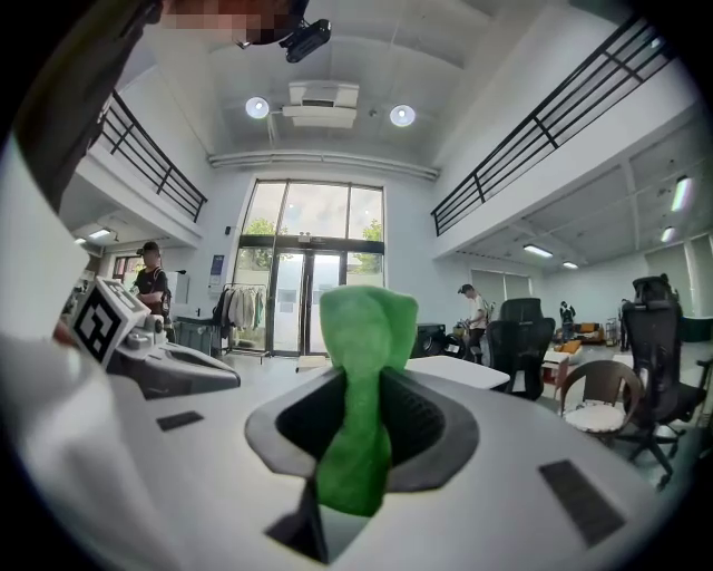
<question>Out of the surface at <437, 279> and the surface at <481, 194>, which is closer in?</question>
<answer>The surface at <481, 194>.</answer>
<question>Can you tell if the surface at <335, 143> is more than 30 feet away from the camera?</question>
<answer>Nope.</answer>
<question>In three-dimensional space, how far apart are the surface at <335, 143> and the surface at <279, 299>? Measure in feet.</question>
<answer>14.3 feet.</answer>
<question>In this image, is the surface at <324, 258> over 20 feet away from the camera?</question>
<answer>Nope.</answer>
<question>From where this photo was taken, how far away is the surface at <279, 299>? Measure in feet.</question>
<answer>11.4 feet.</answer>
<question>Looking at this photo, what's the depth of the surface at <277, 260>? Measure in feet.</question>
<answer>11.8 feet.</answer>
